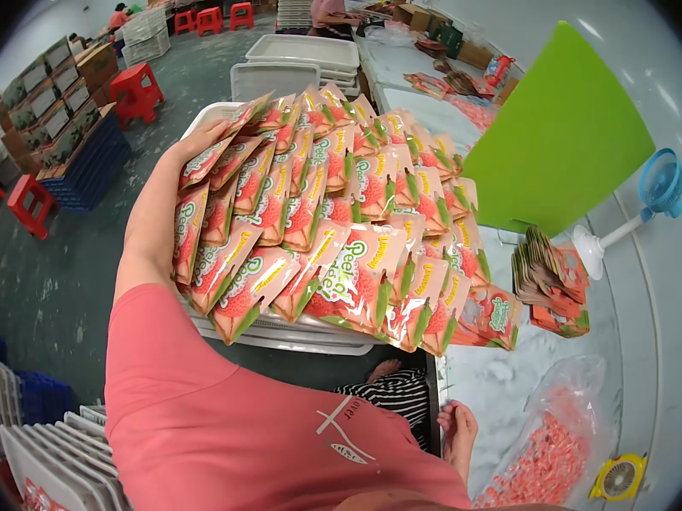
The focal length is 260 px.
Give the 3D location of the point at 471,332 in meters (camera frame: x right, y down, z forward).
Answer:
(0.324, 0.187, 0.572)

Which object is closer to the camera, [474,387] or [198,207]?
[198,207]

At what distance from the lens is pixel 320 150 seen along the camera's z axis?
1.471ft

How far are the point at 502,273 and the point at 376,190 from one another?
518 millimetres

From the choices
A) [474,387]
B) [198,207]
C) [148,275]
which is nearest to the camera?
[148,275]

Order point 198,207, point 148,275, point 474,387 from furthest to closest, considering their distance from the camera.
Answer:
point 474,387
point 198,207
point 148,275

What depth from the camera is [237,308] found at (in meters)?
0.346

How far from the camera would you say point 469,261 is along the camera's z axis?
0.446 metres

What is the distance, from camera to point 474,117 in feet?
3.336

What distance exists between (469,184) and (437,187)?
13.7 centimetres

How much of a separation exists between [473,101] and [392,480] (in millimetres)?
1528

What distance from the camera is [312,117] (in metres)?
0.484

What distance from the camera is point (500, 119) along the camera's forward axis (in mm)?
385

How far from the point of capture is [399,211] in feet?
1.441

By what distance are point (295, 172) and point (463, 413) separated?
0.577 m

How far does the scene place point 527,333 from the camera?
596 mm

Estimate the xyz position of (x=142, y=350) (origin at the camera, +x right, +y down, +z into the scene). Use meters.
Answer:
(-0.160, 0.074, 0.155)

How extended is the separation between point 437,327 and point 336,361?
0.716m

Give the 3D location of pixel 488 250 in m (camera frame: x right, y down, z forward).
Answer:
(0.454, -0.018, 0.714)

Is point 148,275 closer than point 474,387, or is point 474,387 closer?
point 148,275

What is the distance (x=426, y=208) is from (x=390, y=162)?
0.105m

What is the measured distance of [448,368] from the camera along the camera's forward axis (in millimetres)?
537
